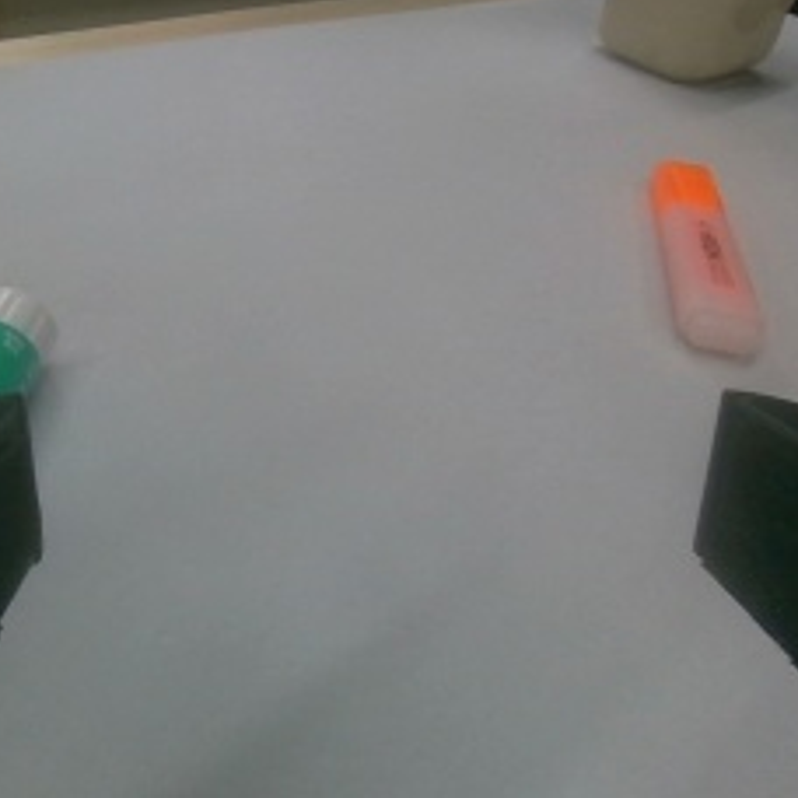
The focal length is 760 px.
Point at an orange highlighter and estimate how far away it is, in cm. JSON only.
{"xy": [712, 299], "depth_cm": 24.5}
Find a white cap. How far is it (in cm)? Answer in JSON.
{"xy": [8, 306], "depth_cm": 20.6}
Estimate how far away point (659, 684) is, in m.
0.16
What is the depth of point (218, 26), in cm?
51.7
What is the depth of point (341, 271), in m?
0.27
